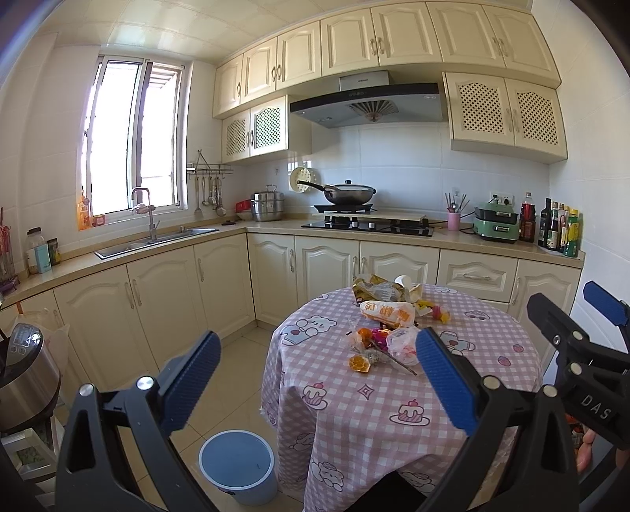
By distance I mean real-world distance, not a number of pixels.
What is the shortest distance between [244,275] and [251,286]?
0.367 feet

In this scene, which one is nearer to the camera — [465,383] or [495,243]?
[465,383]

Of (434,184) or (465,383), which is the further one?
(434,184)

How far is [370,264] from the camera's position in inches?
48.69

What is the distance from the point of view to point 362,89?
1066mm

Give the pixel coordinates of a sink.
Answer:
[158,240]

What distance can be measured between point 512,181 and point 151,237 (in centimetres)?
249.2

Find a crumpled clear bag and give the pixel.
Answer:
[402,345]

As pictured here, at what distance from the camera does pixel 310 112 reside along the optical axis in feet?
4.382

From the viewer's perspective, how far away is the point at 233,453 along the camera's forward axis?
0.650 m

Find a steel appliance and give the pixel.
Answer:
(24, 378)

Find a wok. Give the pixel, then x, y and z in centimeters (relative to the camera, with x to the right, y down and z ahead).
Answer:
[349, 193], at (19.6, -42.5, 143.5)

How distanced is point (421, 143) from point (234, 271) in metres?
1.574

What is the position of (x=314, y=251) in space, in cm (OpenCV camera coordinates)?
(-1.8, -6.6, 139.1)

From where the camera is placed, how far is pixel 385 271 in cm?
120.5

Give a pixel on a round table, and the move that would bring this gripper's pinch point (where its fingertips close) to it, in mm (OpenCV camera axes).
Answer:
(478, 334), offset (353, 123, 298)

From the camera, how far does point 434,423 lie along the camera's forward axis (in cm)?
24.3

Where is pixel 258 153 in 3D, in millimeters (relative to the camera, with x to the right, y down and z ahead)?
(-464, -877, 1755)

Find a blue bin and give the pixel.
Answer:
(238, 467)

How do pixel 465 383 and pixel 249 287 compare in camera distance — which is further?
pixel 249 287

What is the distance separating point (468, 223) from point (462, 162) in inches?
16.26

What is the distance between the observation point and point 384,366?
1.251 feet

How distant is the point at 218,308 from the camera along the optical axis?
58.33 inches
